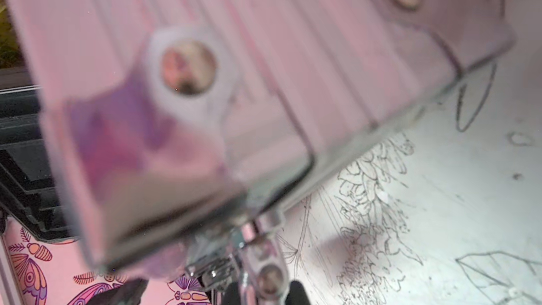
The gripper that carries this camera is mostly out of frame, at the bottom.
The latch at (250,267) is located 0.03 metres from the end effector's fingertips.
